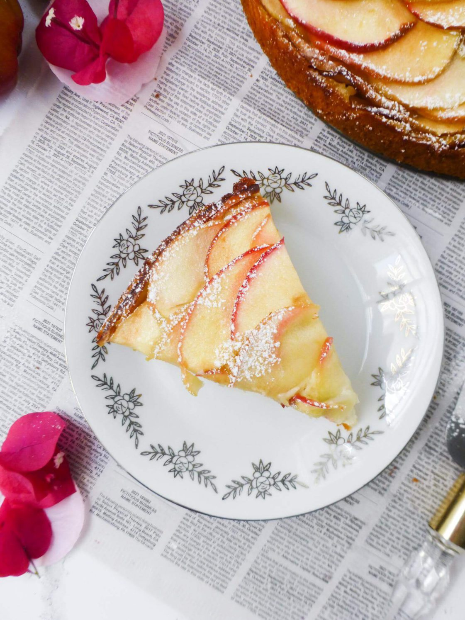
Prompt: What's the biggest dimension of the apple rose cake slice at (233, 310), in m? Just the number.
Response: 0.124

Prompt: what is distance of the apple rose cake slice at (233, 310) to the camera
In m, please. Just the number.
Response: 0.290

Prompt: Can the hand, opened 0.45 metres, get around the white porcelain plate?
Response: Yep

